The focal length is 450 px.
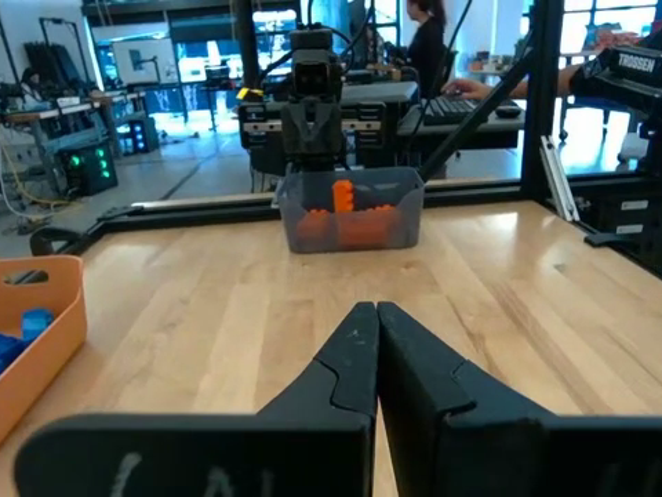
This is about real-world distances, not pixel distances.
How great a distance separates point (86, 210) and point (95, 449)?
13.096 feet

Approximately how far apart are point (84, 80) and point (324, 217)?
14.873 ft

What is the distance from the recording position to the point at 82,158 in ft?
12.636

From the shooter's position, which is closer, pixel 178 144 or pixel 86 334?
pixel 86 334

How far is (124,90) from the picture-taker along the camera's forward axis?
14.070 ft

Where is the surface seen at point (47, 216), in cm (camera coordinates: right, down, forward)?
(-224.5, -25.7, 352.7)

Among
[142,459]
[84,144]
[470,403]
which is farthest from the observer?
[84,144]

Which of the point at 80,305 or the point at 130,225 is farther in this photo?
the point at 130,225

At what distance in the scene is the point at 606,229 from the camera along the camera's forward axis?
2.514 ft

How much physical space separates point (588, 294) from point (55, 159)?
4.337 meters

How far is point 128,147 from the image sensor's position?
4624 mm

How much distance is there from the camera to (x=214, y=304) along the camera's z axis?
49.4 cm

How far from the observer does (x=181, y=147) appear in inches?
200.89

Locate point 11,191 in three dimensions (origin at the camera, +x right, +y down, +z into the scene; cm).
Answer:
(-282.2, -50.6, 393.2)

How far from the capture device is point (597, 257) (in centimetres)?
53.2

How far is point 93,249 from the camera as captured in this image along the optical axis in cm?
67.7

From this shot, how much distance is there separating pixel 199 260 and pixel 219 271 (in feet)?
0.182

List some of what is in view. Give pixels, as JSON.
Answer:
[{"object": "person", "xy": [424, 32]}]
